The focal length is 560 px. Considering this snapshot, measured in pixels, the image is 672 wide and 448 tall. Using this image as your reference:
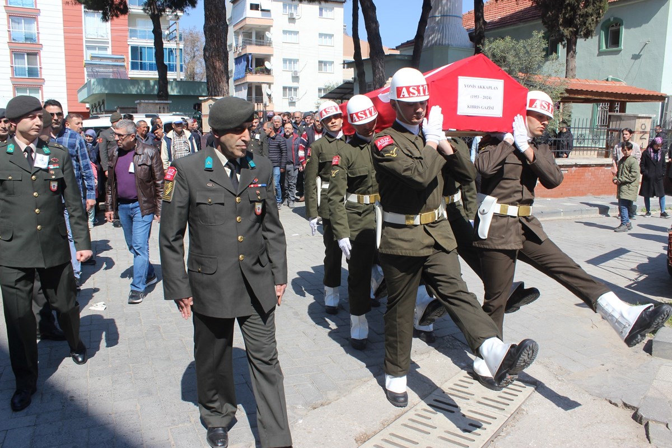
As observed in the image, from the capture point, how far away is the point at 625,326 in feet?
12.5

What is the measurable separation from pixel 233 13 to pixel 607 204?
59561 millimetres

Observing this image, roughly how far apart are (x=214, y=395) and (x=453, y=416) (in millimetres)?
1623

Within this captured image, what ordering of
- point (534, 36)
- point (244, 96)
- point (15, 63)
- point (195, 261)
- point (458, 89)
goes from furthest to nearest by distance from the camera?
point (15, 63)
point (244, 96)
point (534, 36)
point (458, 89)
point (195, 261)

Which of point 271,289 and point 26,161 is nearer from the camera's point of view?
point 271,289

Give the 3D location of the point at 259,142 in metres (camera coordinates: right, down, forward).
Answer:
(-1.70, -1.80, 12.44)

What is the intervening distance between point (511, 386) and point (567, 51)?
78.0 feet

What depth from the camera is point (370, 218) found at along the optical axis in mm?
5258

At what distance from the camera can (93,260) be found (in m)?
8.26

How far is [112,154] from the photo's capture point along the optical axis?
24.8 ft

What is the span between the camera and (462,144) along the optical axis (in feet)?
13.6

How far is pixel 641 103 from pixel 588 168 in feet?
48.7

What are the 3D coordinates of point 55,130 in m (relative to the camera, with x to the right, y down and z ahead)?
(-3.61, -1.20, 7.25)

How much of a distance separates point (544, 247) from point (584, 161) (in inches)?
540

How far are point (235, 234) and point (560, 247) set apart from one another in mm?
7667

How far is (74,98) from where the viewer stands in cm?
5638

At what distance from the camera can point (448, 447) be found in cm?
349

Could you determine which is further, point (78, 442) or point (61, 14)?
point (61, 14)

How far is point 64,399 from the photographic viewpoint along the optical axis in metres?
4.07

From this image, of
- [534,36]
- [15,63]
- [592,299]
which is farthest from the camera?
[15,63]

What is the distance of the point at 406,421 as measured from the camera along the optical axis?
3801mm

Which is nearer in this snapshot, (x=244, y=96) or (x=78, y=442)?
(x=78, y=442)

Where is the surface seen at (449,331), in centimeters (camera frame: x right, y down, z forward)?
(111, 105, 548)
